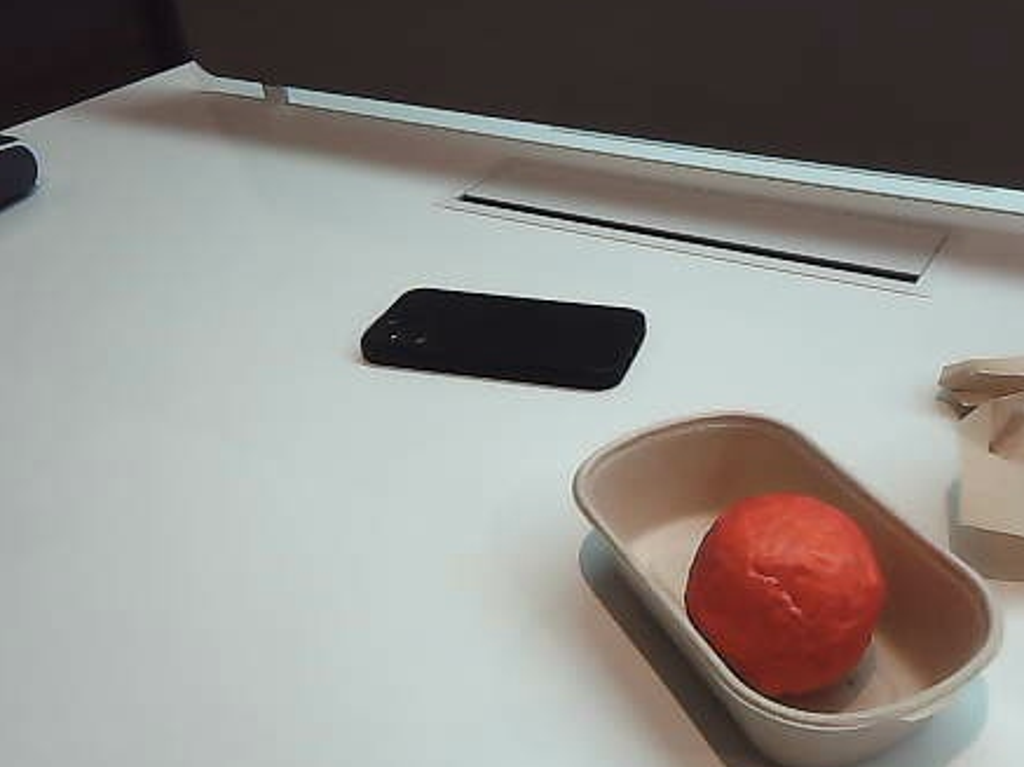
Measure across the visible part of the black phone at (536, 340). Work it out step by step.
Real size ≈ 16.9 cm
Endpoints: (370, 324), (636, 351)
Size in the image = √((636 - 370)² + (351 - 324)²) = 267 px
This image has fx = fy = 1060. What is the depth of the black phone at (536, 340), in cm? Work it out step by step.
Depth = focal length · real size / size in the image = 1060 · 16.9 / 267 = 67.1 cm
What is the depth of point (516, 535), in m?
0.506
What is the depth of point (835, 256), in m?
0.739
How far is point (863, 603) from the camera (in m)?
0.383
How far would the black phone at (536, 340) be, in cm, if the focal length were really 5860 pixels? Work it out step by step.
Depth = focal length · real size / size in the image = 5860 · 16.9 / 267 = 370.9 cm
